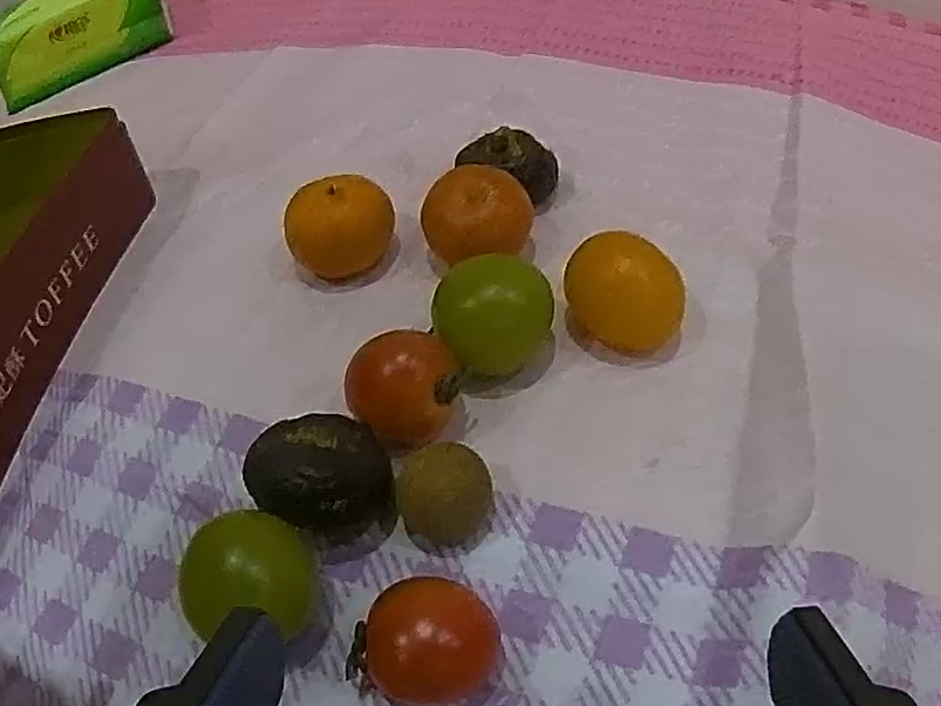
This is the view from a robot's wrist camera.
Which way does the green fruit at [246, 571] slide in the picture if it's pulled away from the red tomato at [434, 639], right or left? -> left
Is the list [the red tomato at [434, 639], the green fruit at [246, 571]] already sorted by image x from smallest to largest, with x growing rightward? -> no
